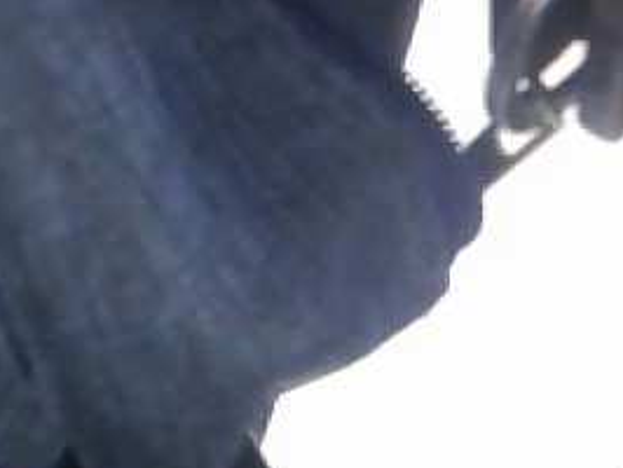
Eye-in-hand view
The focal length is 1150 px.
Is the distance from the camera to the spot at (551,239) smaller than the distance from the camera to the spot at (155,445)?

No.

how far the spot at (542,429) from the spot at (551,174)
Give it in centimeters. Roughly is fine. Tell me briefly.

Roughly 8 centimetres in a straight line.

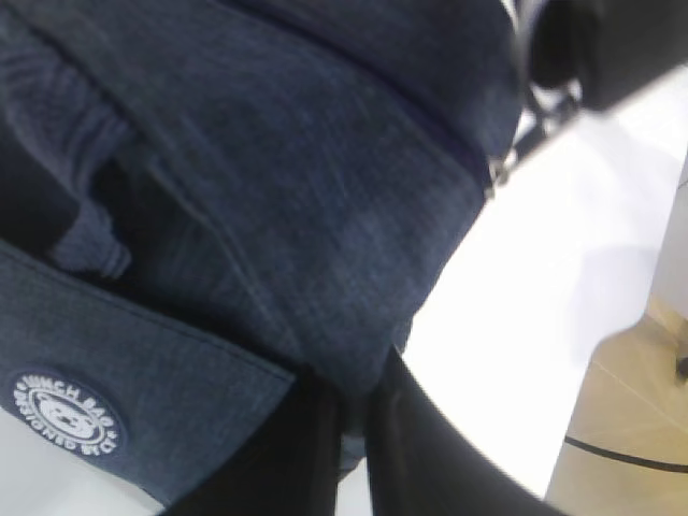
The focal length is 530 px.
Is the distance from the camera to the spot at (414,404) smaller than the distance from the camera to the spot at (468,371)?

Yes.

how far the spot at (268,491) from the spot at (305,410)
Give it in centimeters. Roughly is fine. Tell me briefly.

Roughly 2 centimetres in a straight line.

